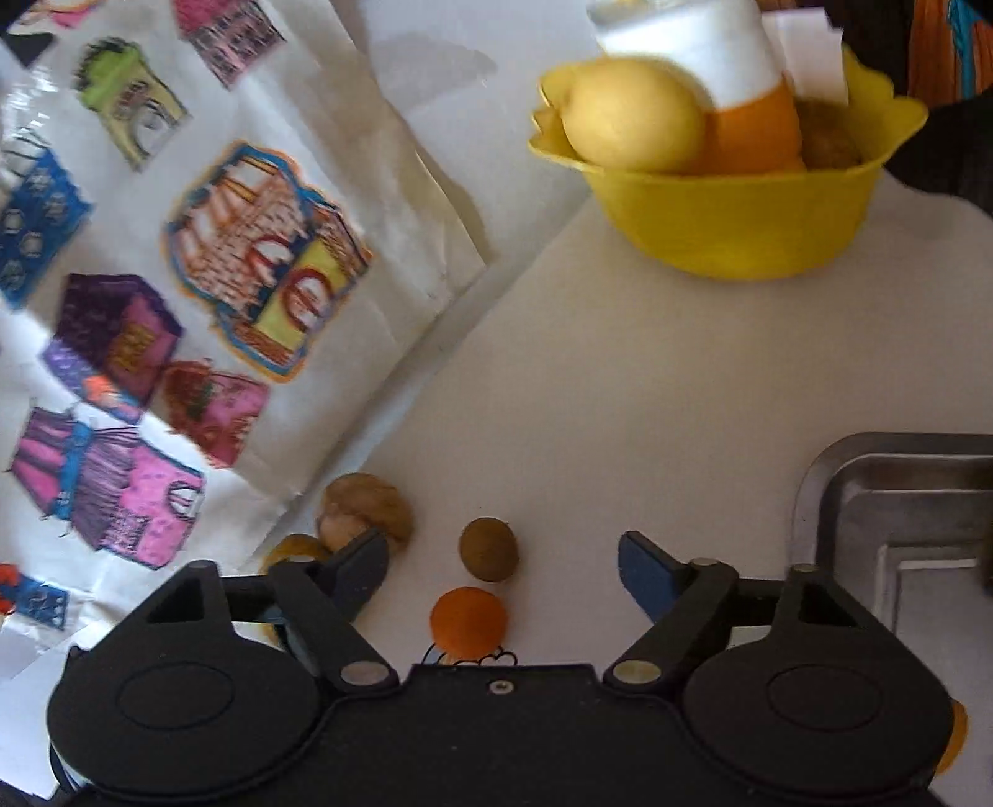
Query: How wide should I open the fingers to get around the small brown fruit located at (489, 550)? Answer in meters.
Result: It measures about 0.027 m.
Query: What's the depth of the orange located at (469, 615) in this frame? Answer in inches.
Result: Looks like 7.2 in.
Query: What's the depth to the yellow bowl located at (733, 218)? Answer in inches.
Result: Its depth is about 6.5 in.
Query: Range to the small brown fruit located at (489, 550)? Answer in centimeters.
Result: It's roughly 19.8 cm from the lens.
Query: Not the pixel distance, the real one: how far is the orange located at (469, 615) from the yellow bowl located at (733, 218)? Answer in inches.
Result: Straight line: 7.9 in.
